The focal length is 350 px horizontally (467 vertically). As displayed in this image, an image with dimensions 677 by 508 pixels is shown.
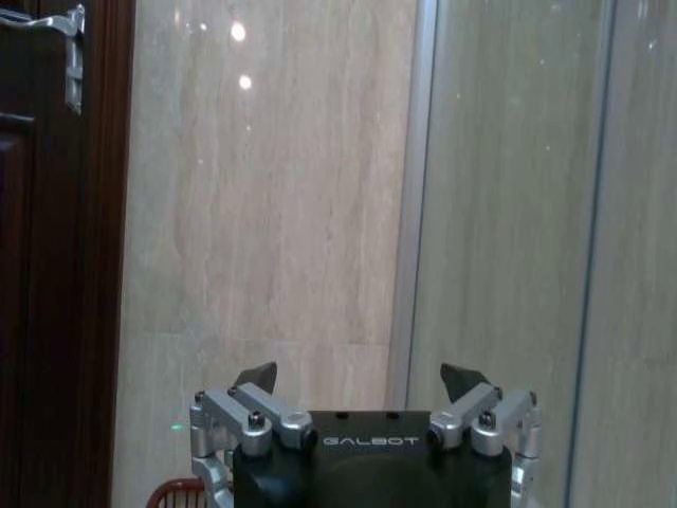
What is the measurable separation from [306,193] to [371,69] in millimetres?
220

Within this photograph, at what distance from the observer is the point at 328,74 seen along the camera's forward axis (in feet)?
2.103

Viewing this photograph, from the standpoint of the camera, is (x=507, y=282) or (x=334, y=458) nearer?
(x=334, y=458)

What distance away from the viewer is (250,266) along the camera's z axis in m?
0.621

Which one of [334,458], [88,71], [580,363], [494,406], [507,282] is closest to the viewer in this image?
[334,458]

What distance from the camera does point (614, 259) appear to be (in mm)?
307

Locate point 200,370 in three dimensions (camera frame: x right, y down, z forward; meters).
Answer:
(-0.262, 0.145, 0.608)

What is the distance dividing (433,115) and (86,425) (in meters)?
0.719

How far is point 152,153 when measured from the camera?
579 millimetres

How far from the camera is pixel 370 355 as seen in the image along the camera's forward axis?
26.68 inches

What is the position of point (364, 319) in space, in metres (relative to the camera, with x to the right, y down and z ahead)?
(0.032, 0.083, 0.673)

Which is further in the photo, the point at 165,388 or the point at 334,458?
the point at 165,388

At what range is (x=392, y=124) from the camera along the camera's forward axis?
0.672 m

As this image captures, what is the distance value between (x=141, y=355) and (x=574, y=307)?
0.633 m

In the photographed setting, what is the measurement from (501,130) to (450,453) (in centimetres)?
40.5

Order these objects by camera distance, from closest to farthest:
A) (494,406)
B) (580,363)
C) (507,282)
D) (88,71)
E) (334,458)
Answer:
(334,458)
(494,406)
(580,363)
(507,282)
(88,71)

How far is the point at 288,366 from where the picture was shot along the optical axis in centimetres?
64.2

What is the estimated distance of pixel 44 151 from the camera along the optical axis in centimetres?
62.6

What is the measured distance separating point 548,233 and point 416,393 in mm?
350

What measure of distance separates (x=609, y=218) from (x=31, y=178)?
88.0cm

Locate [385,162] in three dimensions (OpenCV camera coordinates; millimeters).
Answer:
(73, -146, 673)

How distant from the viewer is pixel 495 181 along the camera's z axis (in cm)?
45.6

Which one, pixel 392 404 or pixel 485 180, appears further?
pixel 392 404
